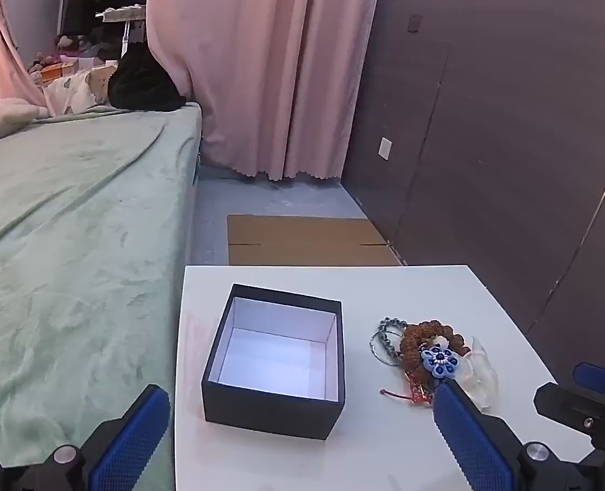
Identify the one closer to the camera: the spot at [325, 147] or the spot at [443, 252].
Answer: The spot at [443, 252]
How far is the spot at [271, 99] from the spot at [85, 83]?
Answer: Approximately 1.01 m
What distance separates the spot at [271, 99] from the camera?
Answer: Approximately 1.58 m
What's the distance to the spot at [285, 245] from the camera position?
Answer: Approximately 1.35 m
